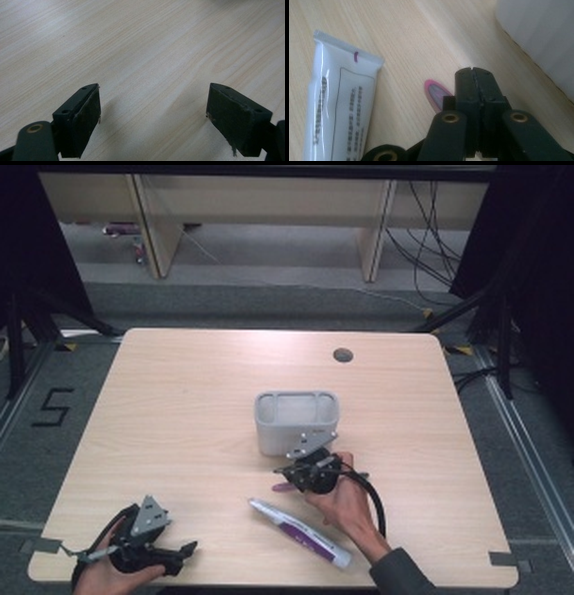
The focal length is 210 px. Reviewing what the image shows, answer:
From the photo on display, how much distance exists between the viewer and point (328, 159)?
97 mm

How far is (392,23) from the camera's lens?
0.533ft

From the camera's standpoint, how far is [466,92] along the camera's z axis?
0.082 m

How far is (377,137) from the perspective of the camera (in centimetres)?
13.2

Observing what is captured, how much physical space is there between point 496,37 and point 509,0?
31 mm

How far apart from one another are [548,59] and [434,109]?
80 mm

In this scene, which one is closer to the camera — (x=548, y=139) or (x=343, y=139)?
(x=548, y=139)

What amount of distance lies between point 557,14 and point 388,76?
11.0 centimetres

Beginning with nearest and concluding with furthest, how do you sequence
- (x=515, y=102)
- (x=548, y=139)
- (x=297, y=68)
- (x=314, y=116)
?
(x=548, y=139), (x=314, y=116), (x=515, y=102), (x=297, y=68)

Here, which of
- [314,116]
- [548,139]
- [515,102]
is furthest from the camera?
[515,102]

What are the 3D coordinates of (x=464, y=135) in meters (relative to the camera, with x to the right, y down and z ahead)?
(0.010, 0.016, 0.062)

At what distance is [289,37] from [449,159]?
0.544ft

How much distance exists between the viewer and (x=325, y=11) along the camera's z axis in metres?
0.171

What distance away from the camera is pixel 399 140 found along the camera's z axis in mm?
130

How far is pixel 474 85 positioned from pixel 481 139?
0.074ft

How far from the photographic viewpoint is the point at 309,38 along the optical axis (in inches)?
6.41

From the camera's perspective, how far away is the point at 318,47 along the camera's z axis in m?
0.113

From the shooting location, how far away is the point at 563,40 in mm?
104

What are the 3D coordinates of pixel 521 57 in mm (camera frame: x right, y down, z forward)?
(66, -17, 144)

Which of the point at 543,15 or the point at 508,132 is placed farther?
the point at 543,15

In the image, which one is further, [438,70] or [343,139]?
[438,70]

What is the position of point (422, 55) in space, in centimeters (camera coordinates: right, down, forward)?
(-0.6, -1.8, 15.0)

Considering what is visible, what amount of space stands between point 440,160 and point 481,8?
5.54 inches
